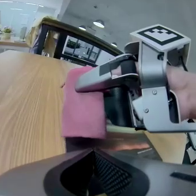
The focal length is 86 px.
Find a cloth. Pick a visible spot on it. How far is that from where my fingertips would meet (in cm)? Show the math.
Where the fingertips would meet: at (97, 144), depth ≈ 11.0 cm
Cloth: at (82, 110), depth ≈ 14.1 cm
Ahead = object depth - fingertip depth = 14.1 - 11.0 = 3.1 cm
Right of the fingertips ≈ -2.2 cm
Down from the fingertips ≈ -4.4 cm
Total distance = √(ahead² + right² + down²) = √(3.1² + (-2.2)² + (-4.4)²) = 5.8 cm
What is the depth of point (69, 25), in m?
0.51
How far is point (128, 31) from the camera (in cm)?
390.1
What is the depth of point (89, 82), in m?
0.14
